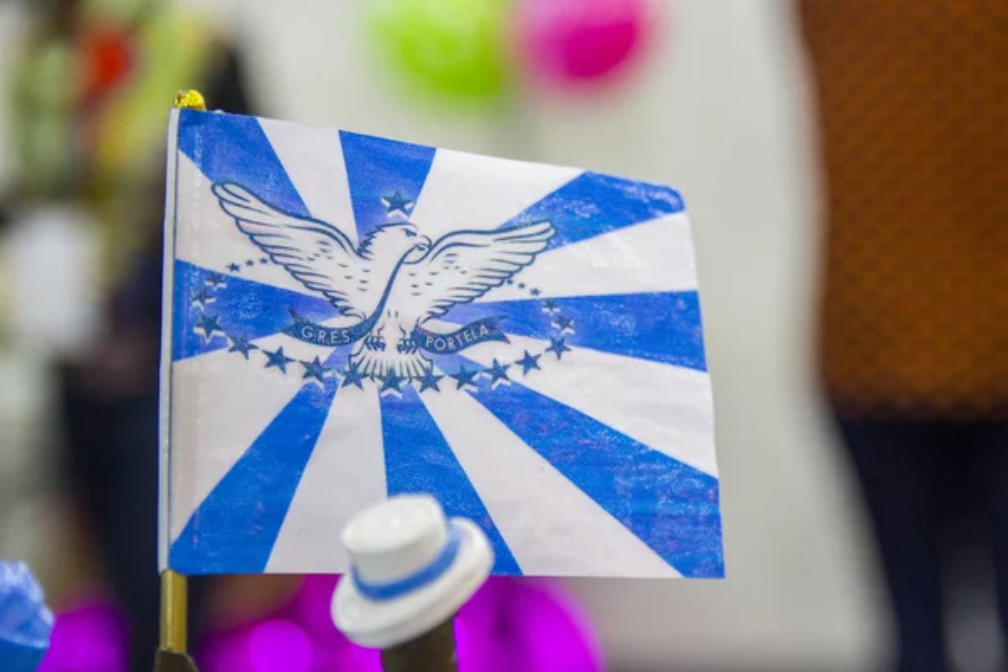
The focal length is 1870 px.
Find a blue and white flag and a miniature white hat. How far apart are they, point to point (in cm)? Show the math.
Blue and white flag: pixel (429, 357), depth ≈ 52.4 cm
Miniature white hat: pixel (407, 570), depth ≈ 42.5 cm
Offset across the image ≈ 4.7 cm
Depth offset = 52.4 - 42.5 = 9.9 cm
Total distance = √(offset across the image² + depth offset²) = √(4.7² + 9.9²) = 11.0 cm
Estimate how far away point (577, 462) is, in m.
0.527
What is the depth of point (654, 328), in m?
0.552
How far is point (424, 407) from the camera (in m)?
0.519
